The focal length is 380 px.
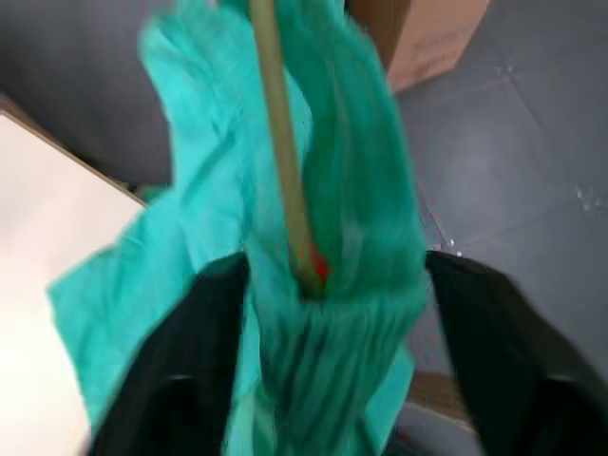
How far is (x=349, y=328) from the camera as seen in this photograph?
0.081 metres

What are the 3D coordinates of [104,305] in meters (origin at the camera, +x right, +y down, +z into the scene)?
(-0.120, 0.048, 0.231)

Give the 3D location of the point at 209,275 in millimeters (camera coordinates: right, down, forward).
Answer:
(-19, 10, 81)

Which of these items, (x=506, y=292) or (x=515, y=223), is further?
(x=515, y=223)

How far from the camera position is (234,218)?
0.134 meters

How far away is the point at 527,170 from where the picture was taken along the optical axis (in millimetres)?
1014

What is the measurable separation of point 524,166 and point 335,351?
1.136 m

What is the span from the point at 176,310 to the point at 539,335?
69 mm

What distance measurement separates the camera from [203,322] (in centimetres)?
7.2

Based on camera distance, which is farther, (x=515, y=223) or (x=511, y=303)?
(x=515, y=223)

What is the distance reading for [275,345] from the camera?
0.081 meters

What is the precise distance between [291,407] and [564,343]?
55 millimetres

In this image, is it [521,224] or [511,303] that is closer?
[511,303]

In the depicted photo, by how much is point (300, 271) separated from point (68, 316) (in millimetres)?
206

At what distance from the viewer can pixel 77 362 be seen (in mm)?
221

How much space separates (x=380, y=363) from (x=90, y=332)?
0.671 feet

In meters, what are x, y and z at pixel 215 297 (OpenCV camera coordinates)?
(-0.017, 0.014, 0.077)

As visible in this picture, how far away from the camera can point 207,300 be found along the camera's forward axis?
77mm

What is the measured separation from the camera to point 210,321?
0.239 ft

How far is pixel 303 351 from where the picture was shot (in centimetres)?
8.0
